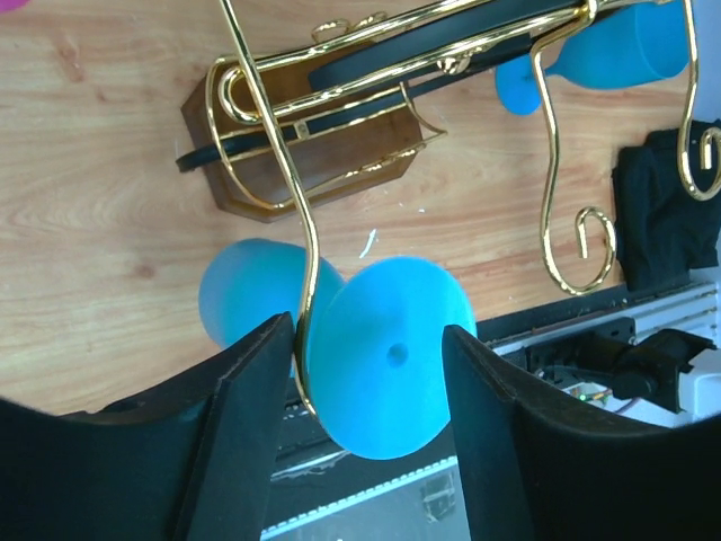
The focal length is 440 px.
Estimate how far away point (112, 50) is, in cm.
34.2
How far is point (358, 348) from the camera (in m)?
0.16
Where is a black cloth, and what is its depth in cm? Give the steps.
Location: (667, 230)
Edge pixels: (663, 131), (671, 281)
Span in pixels = sqrt((671 - 663)**2 + (281 - 131)**2) = 150 px
Actual span ~ 20.8 cm
Depth = focal length * actual span / span in pixels = 440 * 20.8 / 150 = 61.0 cm
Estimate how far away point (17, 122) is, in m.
0.32
